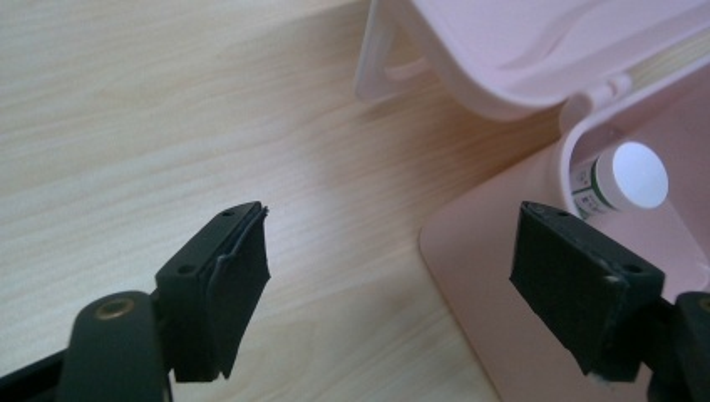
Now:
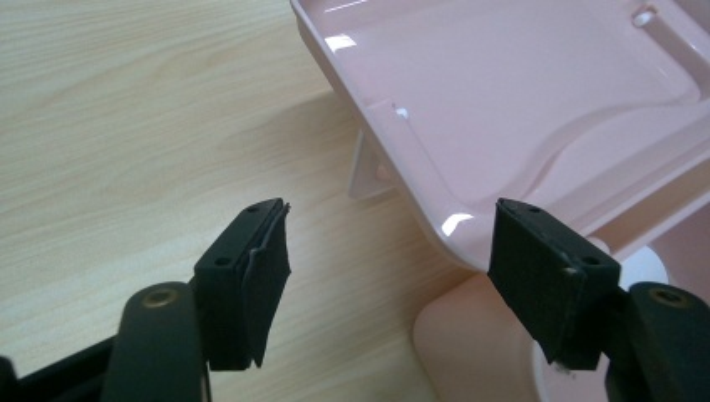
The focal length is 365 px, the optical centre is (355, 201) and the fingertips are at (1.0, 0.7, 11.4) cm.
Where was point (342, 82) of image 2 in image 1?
out of view
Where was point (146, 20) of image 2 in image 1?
out of view
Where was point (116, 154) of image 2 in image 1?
[110, 59]
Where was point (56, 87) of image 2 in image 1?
out of view
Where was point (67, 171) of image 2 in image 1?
[58, 73]
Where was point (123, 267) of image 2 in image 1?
[122, 170]
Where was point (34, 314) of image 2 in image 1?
[29, 213]
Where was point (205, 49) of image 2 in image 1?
out of view
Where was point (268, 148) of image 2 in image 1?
[269, 59]
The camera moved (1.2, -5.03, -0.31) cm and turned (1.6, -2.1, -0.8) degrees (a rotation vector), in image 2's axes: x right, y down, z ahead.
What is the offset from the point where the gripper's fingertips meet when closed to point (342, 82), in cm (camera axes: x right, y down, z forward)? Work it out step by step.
Match in image 1: out of view, so can't triangulate
Depth ~ 13.7 cm
Right of the camera = (x - centre x) * depth / focal length = (342 - 355) * 13.7 / 365 = -0.5 cm
Down from the camera = (y - centre y) * depth / focal length = (82 - 201) * 13.7 / 365 = -4.5 cm
Offset = (right, down, depth) - fingertips = (-0.5, -4.5, 13.7) - (1.0, 0.7, 11.4) = (-1.5, -5.2, 2.3) cm
Between the fingers? no
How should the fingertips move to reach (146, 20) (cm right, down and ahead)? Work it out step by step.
Match in image 1: out of view, so can't triangulate
Depth ~ 24.6 cm
Right of the camera ~ -14.3 cm
Down from the camera ~ -12.3 cm
Offset = (right, down, depth) - fingertips = (-14.3, -12.3, 24.6) - (1.0, 0.7, 11.4) = (-15.3, -13.0, 13.2) cm
Between the fingers? no
